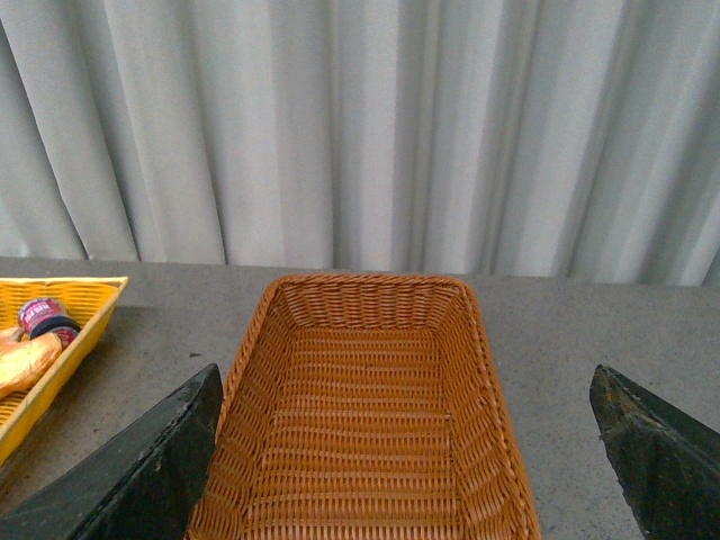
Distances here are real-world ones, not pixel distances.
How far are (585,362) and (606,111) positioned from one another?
0.33 m

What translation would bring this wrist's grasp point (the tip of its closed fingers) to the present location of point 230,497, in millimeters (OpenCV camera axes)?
(-108, 149, 242)

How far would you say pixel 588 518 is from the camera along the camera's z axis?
1.178ft

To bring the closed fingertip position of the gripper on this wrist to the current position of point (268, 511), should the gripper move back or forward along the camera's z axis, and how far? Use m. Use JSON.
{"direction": "forward", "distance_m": 0.250}

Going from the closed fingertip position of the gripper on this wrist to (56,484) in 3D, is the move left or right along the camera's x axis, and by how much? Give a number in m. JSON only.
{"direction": "left", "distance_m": 0.054}

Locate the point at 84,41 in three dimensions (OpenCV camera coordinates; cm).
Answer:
(-35.3, -30.0, 56.8)

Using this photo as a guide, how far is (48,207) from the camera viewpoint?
2.195 ft

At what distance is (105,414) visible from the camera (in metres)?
0.45

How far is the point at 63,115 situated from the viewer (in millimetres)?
580

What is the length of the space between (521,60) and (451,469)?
501 mm

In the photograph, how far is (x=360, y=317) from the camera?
0.55 metres

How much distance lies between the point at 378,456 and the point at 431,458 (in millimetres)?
47

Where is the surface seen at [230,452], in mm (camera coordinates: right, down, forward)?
(-104, 142, 356)

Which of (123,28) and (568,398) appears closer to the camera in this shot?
(568,398)

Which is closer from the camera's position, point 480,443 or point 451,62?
point 480,443

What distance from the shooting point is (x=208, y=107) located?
1.980 feet

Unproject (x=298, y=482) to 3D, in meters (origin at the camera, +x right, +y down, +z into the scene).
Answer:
(-0.052, 0.172, 0.372)

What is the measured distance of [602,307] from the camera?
0.62 meters

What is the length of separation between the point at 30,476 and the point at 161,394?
0.410ft

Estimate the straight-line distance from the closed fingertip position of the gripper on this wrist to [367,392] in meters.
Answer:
0.37

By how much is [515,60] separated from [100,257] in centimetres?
68.3

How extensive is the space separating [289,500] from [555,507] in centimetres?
21.8

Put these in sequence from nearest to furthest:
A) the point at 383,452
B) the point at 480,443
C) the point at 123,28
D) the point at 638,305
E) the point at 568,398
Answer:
the point at 480,443 < the point at 383,452 < the point at 568,398 < the point at 123,28 < the point at 638,305

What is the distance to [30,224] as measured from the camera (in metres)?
0.69

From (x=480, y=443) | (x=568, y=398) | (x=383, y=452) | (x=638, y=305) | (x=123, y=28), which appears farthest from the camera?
(x=638, y=305)

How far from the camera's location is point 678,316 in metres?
0.60

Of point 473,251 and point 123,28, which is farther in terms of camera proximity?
point 473,251
